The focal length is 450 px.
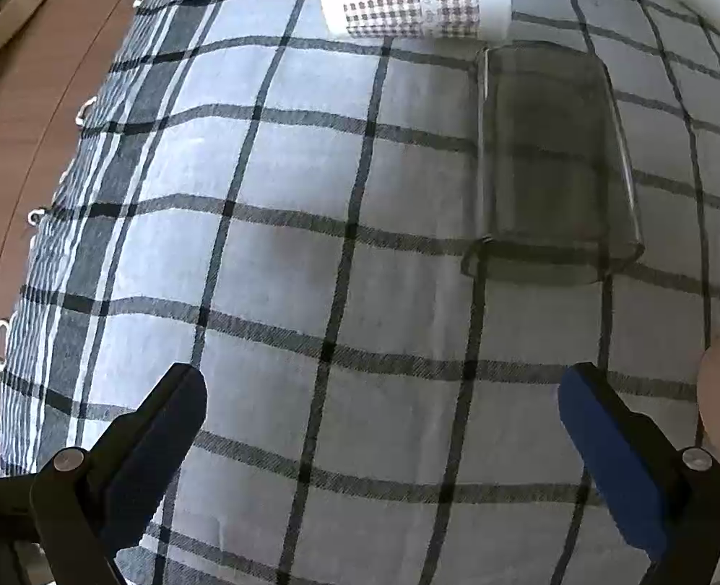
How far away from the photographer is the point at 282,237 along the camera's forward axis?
7.90 inches

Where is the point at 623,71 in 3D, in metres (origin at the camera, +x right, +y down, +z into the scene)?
(0.156, -0.127, 0.205)

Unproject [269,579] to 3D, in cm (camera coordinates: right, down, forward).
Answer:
(-4.2, 13.0, 16.7)

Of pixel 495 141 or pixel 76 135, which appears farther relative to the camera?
pixel 76 135

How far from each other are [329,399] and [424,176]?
109 mm

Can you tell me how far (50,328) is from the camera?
20.3 cm

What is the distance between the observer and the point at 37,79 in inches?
10.30

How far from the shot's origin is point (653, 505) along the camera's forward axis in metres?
0.060

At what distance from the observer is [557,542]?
0.158m

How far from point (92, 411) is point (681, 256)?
0.998 ft

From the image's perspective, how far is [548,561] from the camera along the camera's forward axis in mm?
157

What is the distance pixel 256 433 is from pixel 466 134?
0.170 m

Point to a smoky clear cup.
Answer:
(554, 165)

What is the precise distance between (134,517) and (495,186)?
14.2cm

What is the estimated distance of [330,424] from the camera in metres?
0.181

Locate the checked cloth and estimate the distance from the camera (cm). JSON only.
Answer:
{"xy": [315, 258], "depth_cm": 19.7}

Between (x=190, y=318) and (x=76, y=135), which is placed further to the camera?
(x=76, y=135)

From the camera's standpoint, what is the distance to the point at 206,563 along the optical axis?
170 millimetres

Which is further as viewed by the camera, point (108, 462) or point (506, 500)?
point (506, 500)
